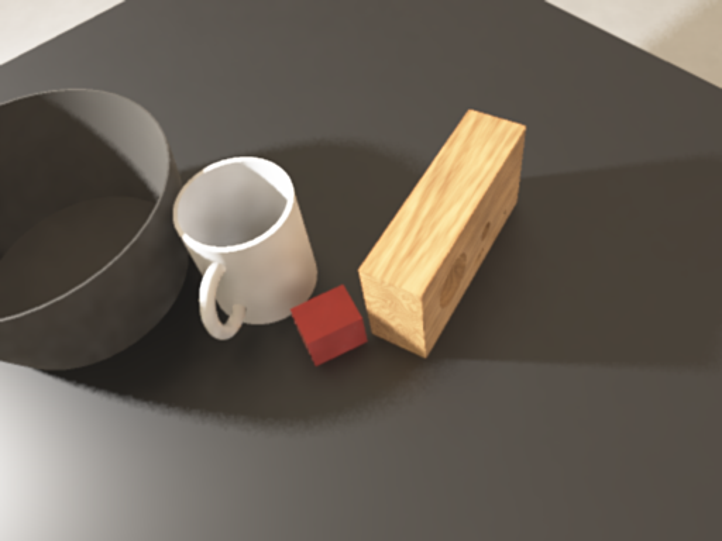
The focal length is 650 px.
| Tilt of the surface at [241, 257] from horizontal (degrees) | 89° |
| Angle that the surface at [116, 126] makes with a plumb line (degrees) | 8° |
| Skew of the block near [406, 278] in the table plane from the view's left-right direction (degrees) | 59° |
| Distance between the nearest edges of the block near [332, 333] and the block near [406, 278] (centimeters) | 0.6 centimeters |
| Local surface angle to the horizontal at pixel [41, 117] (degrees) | 84° |
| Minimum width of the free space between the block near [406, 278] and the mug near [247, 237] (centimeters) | 6.0 centimeters |
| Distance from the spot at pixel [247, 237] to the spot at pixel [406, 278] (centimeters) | 18.2 centimeters |
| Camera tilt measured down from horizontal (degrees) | 55° |
